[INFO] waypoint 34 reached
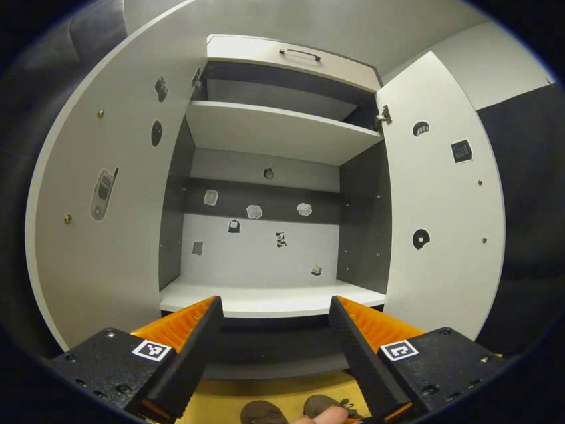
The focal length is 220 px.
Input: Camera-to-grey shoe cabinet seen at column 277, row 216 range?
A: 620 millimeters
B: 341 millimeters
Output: A: 620 millimeters
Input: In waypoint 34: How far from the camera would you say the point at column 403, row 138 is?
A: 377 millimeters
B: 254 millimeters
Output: A: 377 millimeters
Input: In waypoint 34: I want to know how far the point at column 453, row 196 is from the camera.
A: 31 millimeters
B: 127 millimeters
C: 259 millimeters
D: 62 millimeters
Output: C: 259 millimeters
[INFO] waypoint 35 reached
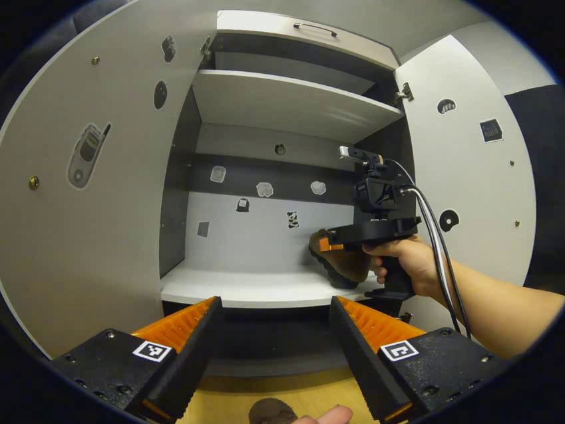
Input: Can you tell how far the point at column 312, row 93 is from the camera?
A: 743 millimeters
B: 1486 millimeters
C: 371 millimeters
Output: C: 371 millimeters
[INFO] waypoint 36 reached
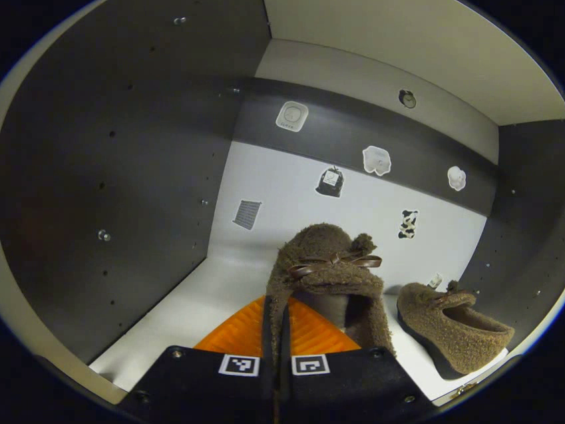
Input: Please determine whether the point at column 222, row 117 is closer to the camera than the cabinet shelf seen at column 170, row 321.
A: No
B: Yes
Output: A: No
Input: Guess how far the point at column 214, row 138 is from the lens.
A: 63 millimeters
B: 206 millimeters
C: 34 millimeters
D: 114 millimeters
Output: B: 206 millimeters
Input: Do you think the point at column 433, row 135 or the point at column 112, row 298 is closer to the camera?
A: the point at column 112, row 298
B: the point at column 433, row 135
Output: A: the point at column 112, row 298
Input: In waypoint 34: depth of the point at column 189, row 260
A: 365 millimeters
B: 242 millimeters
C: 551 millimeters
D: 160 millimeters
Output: C: 551 millimeters
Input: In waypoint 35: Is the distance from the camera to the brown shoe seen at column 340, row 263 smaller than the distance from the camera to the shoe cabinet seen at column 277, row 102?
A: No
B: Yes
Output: B: Yes
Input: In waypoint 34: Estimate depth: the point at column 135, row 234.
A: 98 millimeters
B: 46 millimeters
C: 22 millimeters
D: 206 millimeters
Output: D: 206 millimeters
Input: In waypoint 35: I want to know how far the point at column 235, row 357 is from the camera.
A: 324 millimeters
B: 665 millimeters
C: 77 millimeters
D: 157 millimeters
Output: A: 324 millimeters
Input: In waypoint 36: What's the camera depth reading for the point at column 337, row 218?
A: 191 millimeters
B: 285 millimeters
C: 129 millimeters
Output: B: 285 millimeters
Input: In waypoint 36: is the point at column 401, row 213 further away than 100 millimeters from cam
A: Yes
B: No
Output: A: Yes
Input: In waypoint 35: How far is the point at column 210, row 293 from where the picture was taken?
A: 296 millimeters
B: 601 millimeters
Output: A: 296 millimeters
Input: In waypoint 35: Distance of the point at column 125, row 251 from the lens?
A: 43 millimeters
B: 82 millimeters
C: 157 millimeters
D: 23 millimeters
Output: C: 157 millimeters
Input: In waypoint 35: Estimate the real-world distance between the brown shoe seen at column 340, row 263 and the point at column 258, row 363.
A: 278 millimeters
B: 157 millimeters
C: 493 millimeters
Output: A: 278 millimeters
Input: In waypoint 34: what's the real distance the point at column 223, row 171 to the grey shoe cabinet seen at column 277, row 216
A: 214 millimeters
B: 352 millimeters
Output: A: 214 millimeters
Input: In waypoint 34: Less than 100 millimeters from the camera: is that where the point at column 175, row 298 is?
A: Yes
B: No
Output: B: No
